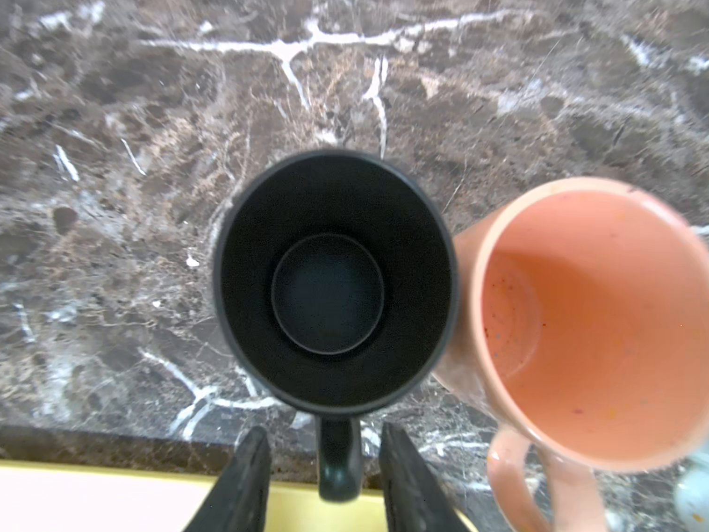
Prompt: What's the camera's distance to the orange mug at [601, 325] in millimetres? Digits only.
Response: 159

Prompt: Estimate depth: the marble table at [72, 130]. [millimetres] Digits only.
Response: 189

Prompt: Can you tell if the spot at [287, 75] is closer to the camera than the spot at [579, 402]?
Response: no

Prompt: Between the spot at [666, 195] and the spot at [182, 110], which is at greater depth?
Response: spot at [666, 195]

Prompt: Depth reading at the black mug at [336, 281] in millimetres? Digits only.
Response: 190

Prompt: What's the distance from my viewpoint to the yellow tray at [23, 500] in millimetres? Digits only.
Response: 156

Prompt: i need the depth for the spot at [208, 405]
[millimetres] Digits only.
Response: 178

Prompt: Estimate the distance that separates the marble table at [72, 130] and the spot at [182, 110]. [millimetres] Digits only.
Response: 73

